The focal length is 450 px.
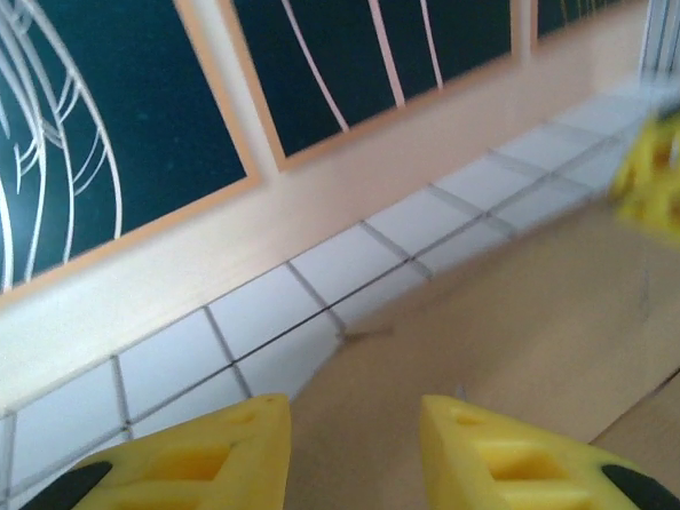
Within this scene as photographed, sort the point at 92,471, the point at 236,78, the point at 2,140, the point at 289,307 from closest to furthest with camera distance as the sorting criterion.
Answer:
the point at 92,471
the point at 2,140
the point at 236,78
the point at 289,307

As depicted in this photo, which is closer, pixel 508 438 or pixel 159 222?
pixel 508 438

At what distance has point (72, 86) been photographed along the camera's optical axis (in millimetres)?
345

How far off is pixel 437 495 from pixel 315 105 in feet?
1.37

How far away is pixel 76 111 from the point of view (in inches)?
13.94

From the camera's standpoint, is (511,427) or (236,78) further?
(236,78)

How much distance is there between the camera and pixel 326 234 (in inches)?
20.52

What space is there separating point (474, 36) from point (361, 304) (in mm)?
327

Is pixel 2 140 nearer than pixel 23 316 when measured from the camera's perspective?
Yes

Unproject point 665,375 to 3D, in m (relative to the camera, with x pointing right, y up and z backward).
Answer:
(0.218, -0.081, -0.297)

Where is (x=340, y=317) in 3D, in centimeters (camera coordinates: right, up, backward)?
(0.1, -5.8, -42.3)

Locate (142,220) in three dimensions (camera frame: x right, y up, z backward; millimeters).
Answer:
(-181, 32, -415)

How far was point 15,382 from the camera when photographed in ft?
1.39

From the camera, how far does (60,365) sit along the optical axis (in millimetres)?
437

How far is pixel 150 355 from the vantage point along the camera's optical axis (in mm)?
446

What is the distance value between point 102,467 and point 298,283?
1.355 feet

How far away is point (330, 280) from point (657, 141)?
34.4 centimetres

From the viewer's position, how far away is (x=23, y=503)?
352mm

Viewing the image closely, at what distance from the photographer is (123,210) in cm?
40.4

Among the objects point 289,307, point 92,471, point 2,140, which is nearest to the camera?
point 92,471

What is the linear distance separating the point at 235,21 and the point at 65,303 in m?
0.29

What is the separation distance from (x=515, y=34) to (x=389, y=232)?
0.923 feet

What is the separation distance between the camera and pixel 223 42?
382 mm
